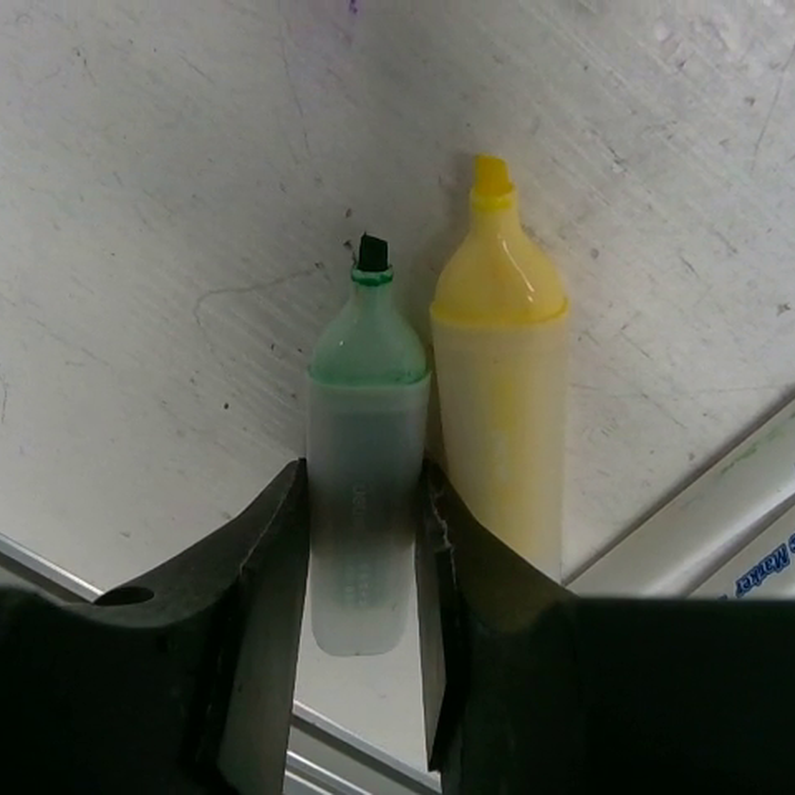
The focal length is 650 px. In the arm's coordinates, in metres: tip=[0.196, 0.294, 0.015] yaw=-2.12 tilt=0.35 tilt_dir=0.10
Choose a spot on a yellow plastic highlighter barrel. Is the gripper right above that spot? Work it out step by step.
Yellow plastic highlighter barrel: at (501, 305)
Where the gripper would land: (365, 479)
Offset right in the image ≈ 0.026 m
Offset up in the image ≈ 0.053 m
Image right, in the arm's axes = (cos(yaw), sin(yaw)) = (cos(-2.12), sin(-2.12)) = (-0.522, -0.853)
Image up, in the arm's axes = (-sin(yaw), cos(yaw)) = (0.853, -0.522)
Move = offset right · image right + offset up · image up = 0.026 · (-0.522, -0.853) + 0.053 · (0.853, -0.522) = (0.032, -0.050) m
Target = tip + move = (0.196, 0.294) + (0.032, -0.050) = (0.228, 0.244) m
Length of the move = √(0.032² + (-0.050)²) = 0.059 m
Lined up (within 0.02 m)? 0.059 ≥ 0.02, so no
